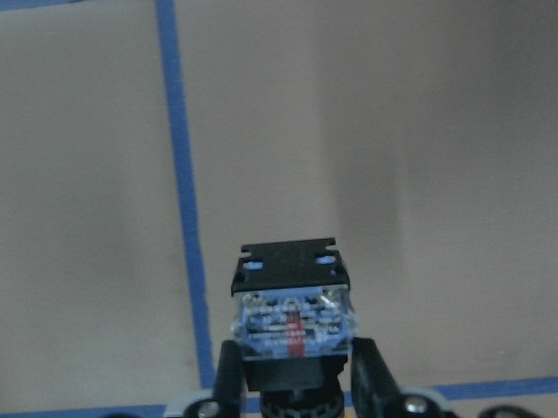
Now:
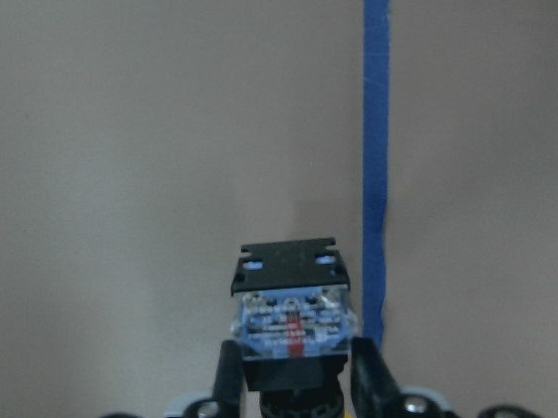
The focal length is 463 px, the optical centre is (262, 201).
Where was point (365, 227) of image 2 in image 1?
[185, 231]
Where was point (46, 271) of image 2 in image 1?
out of view
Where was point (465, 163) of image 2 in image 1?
[251, 180]
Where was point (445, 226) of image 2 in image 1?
[243, 227]
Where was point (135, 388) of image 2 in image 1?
[19, 375]
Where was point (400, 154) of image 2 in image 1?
[204, 176]
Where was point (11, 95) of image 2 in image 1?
out of view
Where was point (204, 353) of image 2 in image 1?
[72, 341]
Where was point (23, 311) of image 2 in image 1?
out of view
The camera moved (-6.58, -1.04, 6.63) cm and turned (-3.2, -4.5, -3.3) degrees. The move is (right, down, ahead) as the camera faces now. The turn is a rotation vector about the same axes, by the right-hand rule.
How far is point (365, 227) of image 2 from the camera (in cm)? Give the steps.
In image 1: (185, 231)
Lens distortion: small
With the camera's turn undone = (185, 231) rotated by (3.2, 4.5, 3.3) degrees = (221, 202)
Shift in x = 221 - 365 = -144 px
Pixels from centre = 221 - 262 = -41 px
Depth = (focal length * move right - pixels from centre * move ahead) / shift = (463 * (-6.58) - (-41) * 6.63) / (-144) = (-3046.54 - (-271.83)) / (-144) = -2774.71 / (-144) = 19.3 cm
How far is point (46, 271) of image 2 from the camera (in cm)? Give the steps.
In image 1: out of view, so can't triangulate
Depth ~ 21.6 cm
